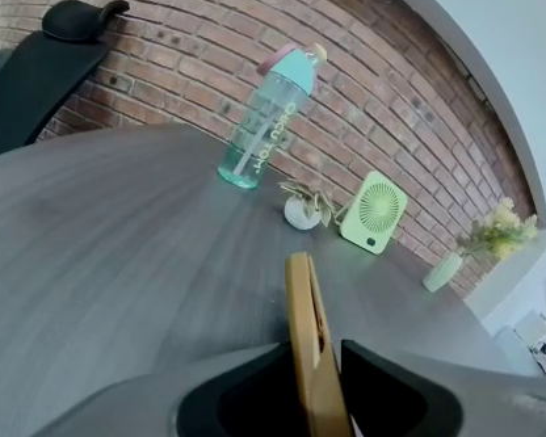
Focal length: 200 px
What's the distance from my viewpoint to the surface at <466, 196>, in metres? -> 0.590 m.
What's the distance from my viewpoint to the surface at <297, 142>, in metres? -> 0.590 m.
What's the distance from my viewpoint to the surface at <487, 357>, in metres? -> 0.225 m.
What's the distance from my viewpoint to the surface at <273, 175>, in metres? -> 0.562 m.
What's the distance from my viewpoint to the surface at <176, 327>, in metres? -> 0.116 m.
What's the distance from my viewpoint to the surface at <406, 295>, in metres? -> 0.308 m.
